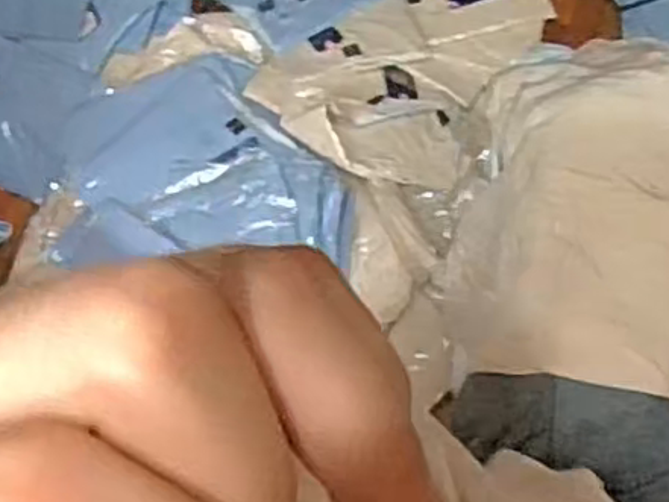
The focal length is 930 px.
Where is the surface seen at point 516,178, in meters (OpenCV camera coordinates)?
(0.162, -0.064, 0.832)

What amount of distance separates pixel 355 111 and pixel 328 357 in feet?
3.943

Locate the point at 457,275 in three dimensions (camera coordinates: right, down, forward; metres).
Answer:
(0.135, 0.028, 1.019)

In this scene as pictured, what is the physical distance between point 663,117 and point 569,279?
0.515 ft

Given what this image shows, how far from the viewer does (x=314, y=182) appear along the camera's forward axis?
123.6 cm

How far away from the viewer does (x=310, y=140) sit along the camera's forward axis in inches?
49.72

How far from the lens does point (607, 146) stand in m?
0.792

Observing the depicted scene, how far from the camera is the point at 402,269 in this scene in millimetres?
1234

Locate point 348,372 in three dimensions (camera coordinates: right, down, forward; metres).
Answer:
(0.002, 0.016, 0.124)

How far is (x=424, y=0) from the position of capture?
1389 millimetres

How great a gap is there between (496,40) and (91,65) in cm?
58.7

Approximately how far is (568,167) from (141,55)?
767mm

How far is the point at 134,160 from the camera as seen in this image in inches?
51.04

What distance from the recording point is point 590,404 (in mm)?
800

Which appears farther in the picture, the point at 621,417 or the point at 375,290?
the point at 375,290

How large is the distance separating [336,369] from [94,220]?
3.867ft

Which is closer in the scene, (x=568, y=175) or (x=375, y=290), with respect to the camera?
(x=568, y=175)

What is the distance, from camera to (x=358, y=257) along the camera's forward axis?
1278mm

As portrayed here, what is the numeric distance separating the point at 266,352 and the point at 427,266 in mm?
1123

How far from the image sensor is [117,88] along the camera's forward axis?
135.0cm
